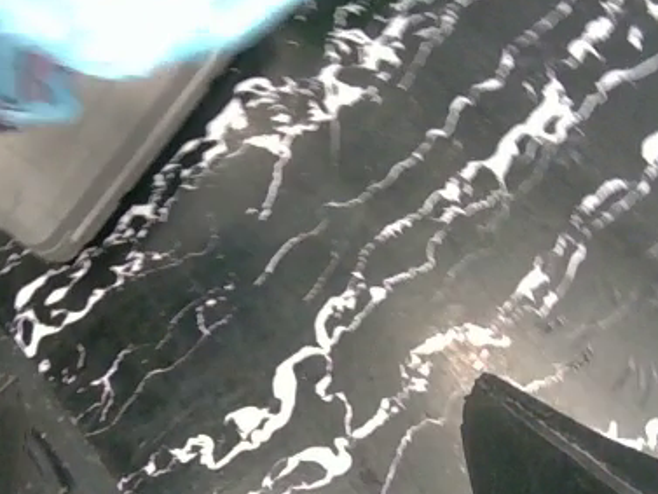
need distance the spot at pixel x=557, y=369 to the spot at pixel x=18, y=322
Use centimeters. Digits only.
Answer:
30.5
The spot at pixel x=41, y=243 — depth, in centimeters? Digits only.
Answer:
40.5
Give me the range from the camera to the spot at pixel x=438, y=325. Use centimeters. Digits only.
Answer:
40.4
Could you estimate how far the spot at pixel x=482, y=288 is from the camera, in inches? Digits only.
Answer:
16.0
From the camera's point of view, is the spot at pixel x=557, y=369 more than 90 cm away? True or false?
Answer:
false
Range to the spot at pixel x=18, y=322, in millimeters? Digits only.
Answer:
437
